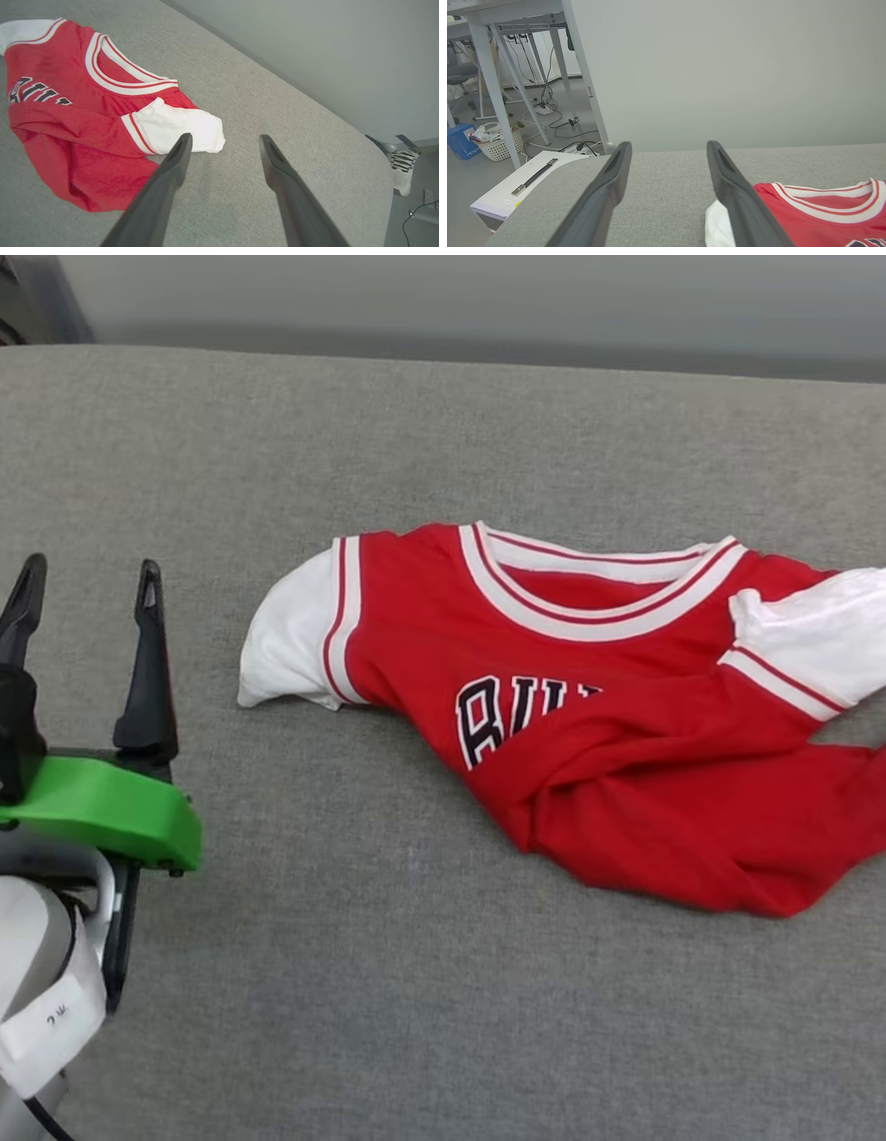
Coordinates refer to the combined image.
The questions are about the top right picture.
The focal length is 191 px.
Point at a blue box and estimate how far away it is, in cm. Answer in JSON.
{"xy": [459, 141], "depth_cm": 112.5}
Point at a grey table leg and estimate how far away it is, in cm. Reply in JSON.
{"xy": [490, 78], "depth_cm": 77.5}
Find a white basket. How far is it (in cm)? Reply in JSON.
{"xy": [499, 145], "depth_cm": 108.8}
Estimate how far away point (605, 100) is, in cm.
62.3
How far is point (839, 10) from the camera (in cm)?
41.2
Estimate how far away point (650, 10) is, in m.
0.47
